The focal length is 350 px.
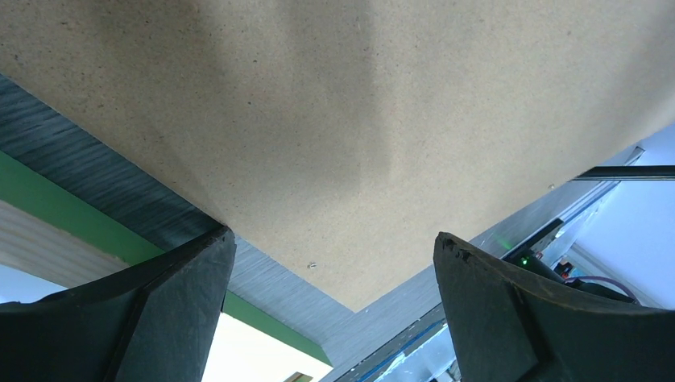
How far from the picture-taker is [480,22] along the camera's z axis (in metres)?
0.150

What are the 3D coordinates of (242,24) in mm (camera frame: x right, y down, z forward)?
(-26, -46, 96)

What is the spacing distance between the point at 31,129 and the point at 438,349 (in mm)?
658

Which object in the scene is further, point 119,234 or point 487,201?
point 487,201

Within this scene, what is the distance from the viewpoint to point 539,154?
285 mm

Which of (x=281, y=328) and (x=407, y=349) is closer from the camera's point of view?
(x=281, y=328)

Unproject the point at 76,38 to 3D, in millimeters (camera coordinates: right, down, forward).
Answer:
(-59, -35, 78)

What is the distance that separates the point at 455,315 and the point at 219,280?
0.088 m

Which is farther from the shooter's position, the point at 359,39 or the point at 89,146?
the point at 359,39

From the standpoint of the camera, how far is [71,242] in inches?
3.83

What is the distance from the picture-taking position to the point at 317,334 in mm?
275

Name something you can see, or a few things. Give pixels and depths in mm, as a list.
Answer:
- green frame strip [45, 191]: 95 mm

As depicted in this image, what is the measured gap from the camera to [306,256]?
0.625 feet

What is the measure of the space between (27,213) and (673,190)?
2.614 feet

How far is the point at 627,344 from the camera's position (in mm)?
51

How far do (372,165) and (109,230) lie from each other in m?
0.110

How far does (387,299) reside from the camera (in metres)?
0.318

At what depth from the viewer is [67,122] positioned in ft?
0.295
